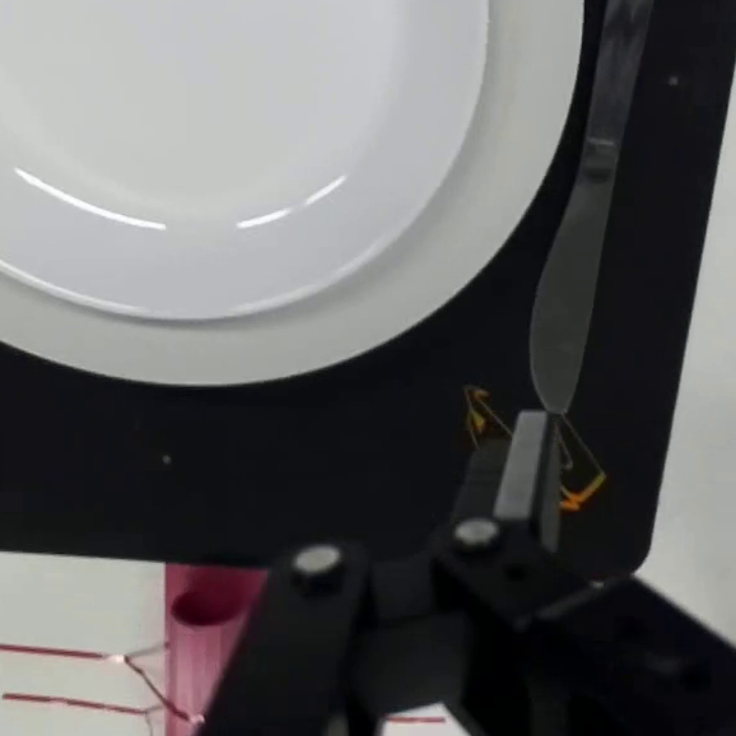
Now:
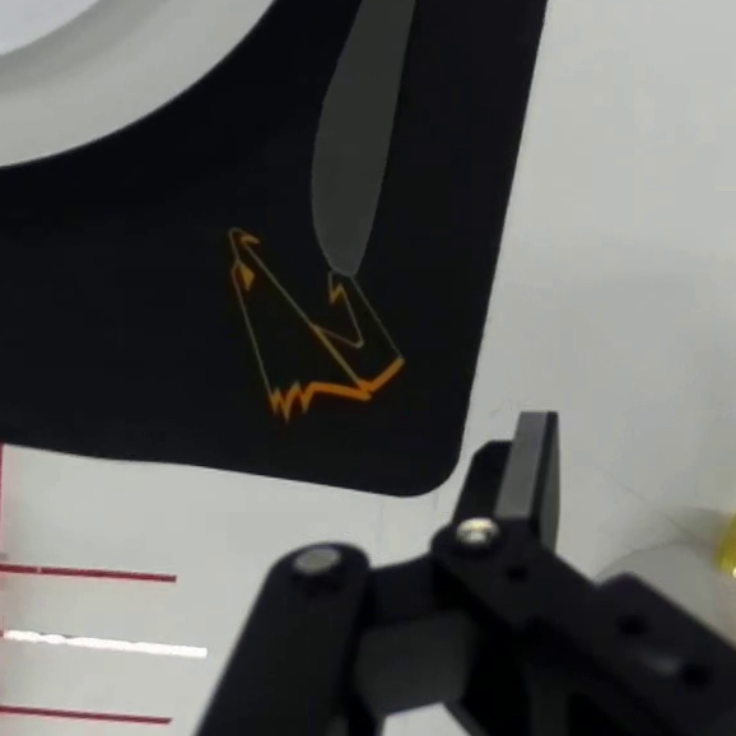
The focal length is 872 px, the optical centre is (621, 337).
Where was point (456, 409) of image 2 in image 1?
[647, 506]
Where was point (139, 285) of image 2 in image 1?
[394, 438]
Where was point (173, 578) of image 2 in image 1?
hidden
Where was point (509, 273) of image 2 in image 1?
[690, 398]
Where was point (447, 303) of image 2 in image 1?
[640, 427]
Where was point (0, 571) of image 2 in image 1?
hidden
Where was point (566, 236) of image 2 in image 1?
[735, 364]
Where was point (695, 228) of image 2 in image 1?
out of view
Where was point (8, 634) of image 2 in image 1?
hidden
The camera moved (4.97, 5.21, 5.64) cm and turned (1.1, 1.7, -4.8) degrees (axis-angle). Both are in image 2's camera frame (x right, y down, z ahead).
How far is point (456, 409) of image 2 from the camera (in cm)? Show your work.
Same point in image 1: (647, 506)
Lens distortion: small
Corrected for the turn = (647, 506) rotated by (-1.1, -1.7, 4.8) degrees = (606, 524)
Shift in x = 606 - 456 = 150 px
Pixels from centre = 606 - 621 = -15 px
Depth = (focal length · move right - pixels from centre · move ahead) / shift = (872 · 4.97 - (-15) · 5.64) / 150 = (4333.84 - (-84.6)) / 150 = 4418.44 / 150 = 29.5 cm
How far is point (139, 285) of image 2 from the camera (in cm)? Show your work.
Same point in image 1: (394, 438)
Lens distortion: small
Corrected for the turn = (394, 438) rotated by (-1.1, -1.7, 4.8) degrees = (357, 435)
Shift in x = 357 - 139 = 218 px
Pixels from centre = 357 - 621 = -264 px
Depth = (focal length · move right - pixels from centre · move ahead) / shift = (872 · 4.97 - (-264) · 5.64) / 218 = (4333.84 - (-1488.96)) / 218 = 5822.8 / 218 = 26.7 cm
